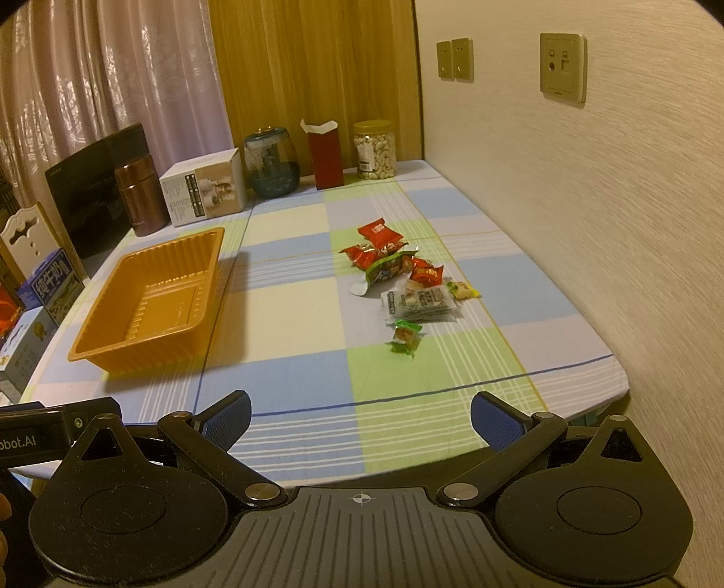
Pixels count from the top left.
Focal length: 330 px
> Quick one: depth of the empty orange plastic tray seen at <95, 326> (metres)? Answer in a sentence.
The camera sees the empty orange plastic tray seen at <95, 326> at a depth of 0.373 m.
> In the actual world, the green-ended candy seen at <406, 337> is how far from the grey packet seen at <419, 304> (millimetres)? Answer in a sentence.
Between the green-ended candy seen at <406, 337> and the grey packet seen at <419, 304>, the distance is 48 mm.
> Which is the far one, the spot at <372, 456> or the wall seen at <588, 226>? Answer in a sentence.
Between the spot at <372, 456> and the wall seen at <588, 226>, the more distant from the lens is the wall seen at <588, 226>.
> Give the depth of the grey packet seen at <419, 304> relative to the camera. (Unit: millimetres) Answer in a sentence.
Along the camera's viewing axis, the grey packet seen at <419, 304> is 383 mm out.
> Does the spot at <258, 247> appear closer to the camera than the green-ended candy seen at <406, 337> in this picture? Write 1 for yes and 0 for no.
0
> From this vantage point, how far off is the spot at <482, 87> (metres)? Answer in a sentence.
The range from the camera to the spot at <482, 87> is 0.465 m.
